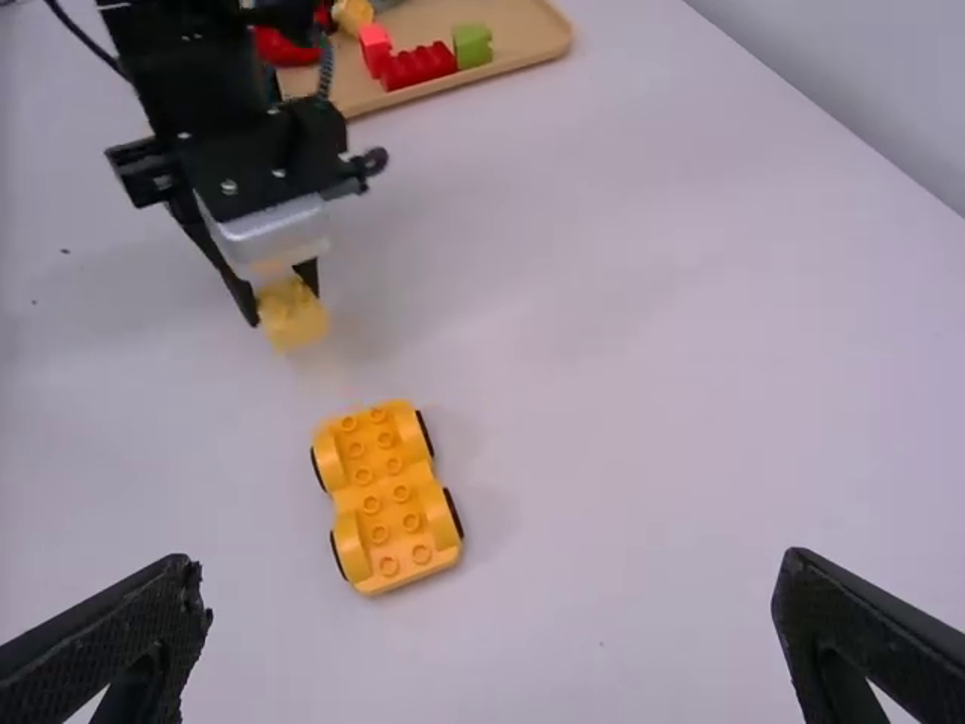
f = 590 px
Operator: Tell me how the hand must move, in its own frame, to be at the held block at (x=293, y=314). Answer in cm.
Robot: left by 10.4 cm; down by 3.9 cm; forward by 22.8 cm
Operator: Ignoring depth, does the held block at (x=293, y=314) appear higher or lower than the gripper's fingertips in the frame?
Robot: higher
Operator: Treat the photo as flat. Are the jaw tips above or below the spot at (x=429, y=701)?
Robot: above
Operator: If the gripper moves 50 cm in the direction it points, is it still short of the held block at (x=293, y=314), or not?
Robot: no
